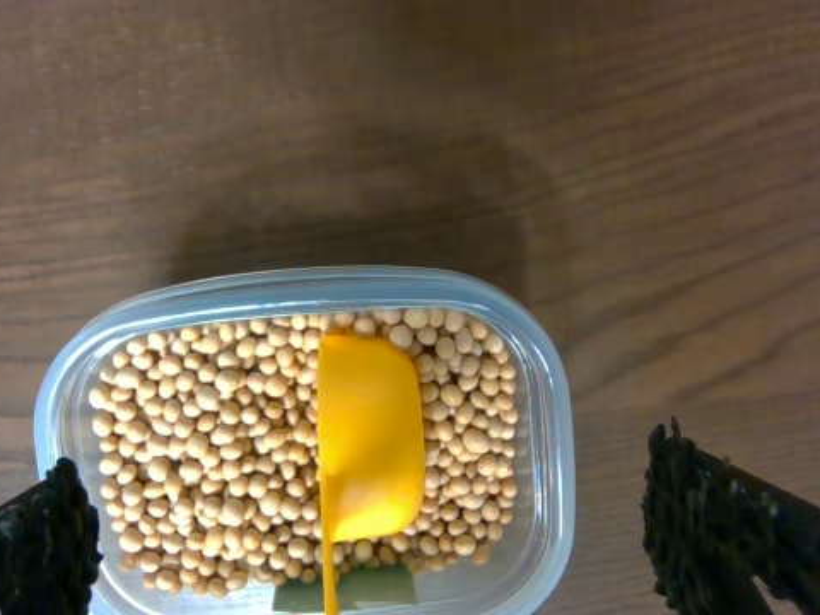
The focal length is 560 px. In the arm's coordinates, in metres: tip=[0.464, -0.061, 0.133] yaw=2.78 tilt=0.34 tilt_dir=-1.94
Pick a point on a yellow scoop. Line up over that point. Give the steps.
Yellow scoop: at (369, 400)
Going straight down, the gripper lands at: (352, 402)
Offset right in the image: about 0.005 m
Offset up in the image: about 0.000 m
Image right, in the arm's axes = (cos(yaw), sin(yaw)) = (cos(2.78), sin(2.78)) = (-0.935, 0.354)
Image up, in the arm's axes = (-sin(yaw), cos(yaw)) = (-0.354, -0.935)
Move = offset right * image right + offset up * image up = 0.005 * (-0.935, 0.354) + 0.000 * (-0.354, -0.935) = (-0.005, 0.002) m
Goal = tip + move = (0.464, -0.061) + (-0.005, 0.002) = (0.459, -0.059) m
Distance to move = sqrt((-0.005)^2 + 0.002^2) = 0.005 m
Lined up before the move (within 0.02 m)? 0.005 < 0.02, so yes
